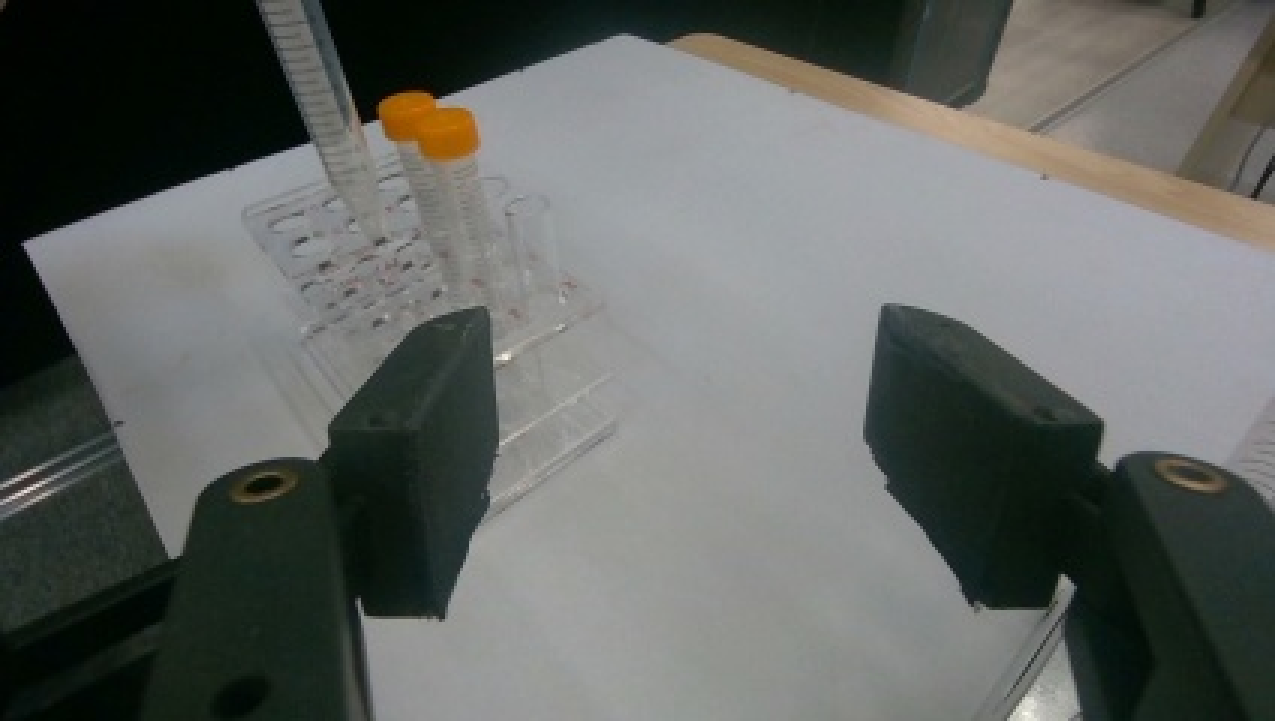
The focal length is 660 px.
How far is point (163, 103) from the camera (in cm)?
85.0
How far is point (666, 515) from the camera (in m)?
0.250
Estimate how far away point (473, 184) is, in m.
0.233
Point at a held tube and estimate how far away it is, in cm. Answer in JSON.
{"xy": [323, 103], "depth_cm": 20.4}
